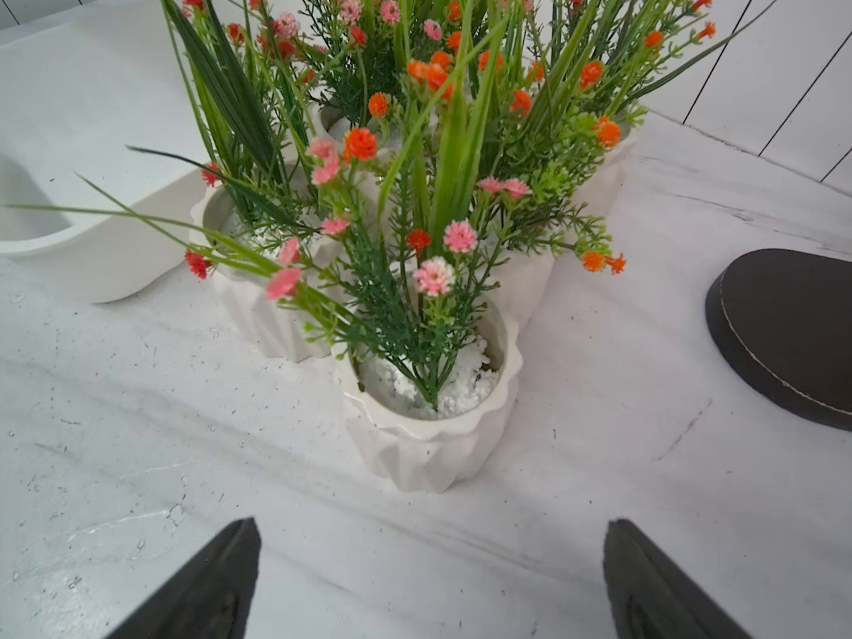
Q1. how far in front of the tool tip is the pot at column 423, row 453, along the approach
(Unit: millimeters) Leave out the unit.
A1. 63

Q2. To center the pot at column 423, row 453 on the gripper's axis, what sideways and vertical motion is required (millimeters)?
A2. left: 3, down: 37

